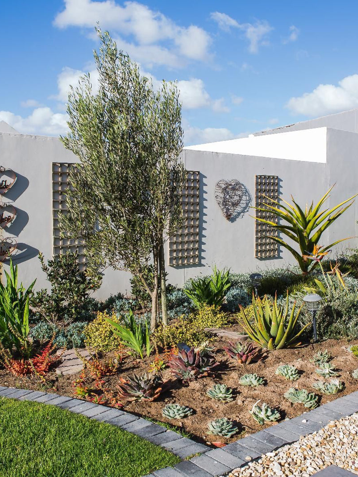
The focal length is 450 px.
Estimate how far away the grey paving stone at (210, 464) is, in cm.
253.5
